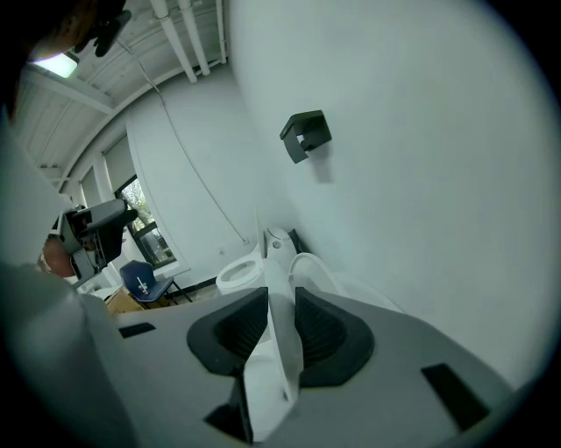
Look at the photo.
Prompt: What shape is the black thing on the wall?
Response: Boxy, like a cube

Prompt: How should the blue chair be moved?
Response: Grip it firmly by the backrest or frame and lift it clear of the floor.

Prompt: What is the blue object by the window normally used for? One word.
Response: Sitting

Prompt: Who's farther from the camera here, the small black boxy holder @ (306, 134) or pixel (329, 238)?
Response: Pixel (329, 238).

